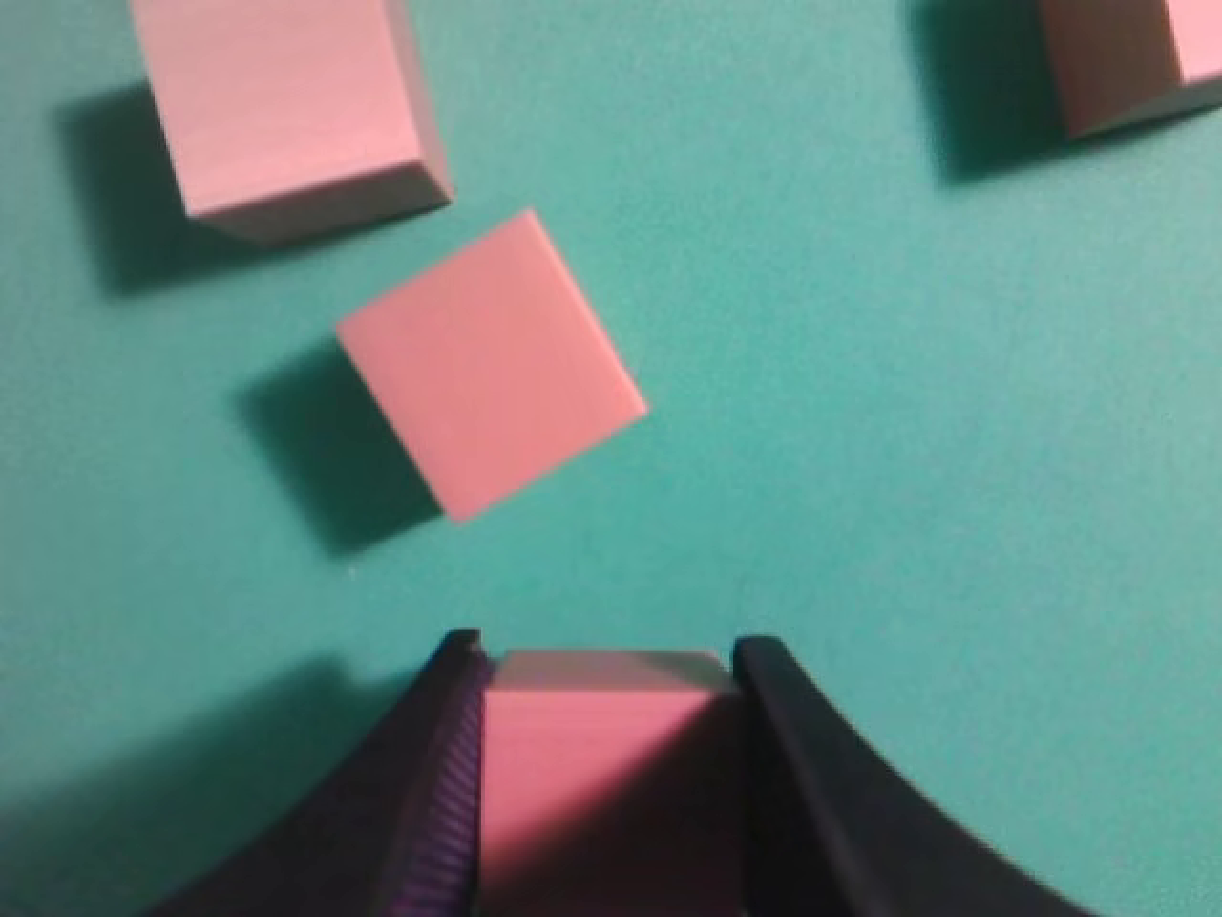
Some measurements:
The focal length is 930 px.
> If you average the pixel positions of the pink cube seen at (x=1135, y=62) and the block seen at (x=489, y=363), is the result to the left or right of the pink cube seen at (x=1135, y=62)?
left
> A horizontal line sweeps up the photo from the bottom edge. Which of the block seen at (x=489, y=363) or the pink cube seen at (x=1135, y=62) does it touch first?
the block
> Shifting the block seen at (x=489, y=363) which way, left or right in the camera view, would widen the horizontal gap between it and the pink cube seen at (x=1135, y=62)?
left
> In a coordinate system for this image where y increases upward, would the block seen at (x=489, y=363) get a higher y value than the pink cube seen at (x=1135, y=62)?
no
